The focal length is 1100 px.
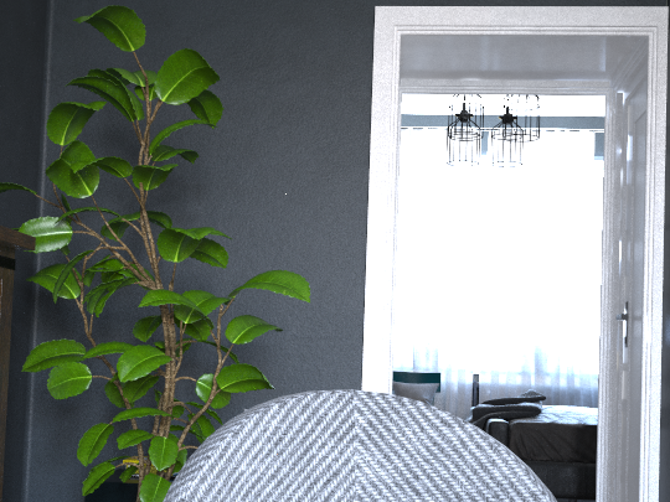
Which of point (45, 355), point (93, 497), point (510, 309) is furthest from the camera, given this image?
point (510, 309)

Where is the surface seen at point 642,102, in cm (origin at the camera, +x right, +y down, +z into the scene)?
(135, -65, 493)

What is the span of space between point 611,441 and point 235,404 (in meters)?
1.86

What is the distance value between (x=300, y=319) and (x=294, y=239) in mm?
321

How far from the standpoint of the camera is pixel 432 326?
348 inches

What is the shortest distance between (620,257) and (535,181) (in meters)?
3.82

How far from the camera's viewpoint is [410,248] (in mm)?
8918

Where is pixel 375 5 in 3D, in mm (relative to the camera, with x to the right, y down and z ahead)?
(161, -990, 4503)

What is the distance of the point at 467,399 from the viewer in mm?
8796

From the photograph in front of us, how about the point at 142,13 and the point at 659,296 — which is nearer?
the point at 659,296

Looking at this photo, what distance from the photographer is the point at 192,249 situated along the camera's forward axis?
338 centimetres

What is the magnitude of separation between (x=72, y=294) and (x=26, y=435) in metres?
1.10

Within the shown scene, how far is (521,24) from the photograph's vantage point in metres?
4.42

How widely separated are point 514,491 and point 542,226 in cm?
781

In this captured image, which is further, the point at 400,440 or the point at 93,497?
the point at 93,497

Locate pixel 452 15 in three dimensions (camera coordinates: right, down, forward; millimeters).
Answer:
(463, -934, 4438)

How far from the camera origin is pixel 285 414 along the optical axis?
125cm

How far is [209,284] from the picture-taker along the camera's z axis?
4434mm

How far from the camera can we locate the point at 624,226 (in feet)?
17.0

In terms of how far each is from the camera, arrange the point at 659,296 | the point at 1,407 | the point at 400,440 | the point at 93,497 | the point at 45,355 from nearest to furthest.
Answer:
the point at 400,440 → the point at 1,407 → the point at 45,355 → the point at 93,497 → the point at 659,296

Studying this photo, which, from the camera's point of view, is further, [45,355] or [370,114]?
[370,114]

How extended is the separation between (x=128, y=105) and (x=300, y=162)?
115 centimetres

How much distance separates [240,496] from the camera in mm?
1187
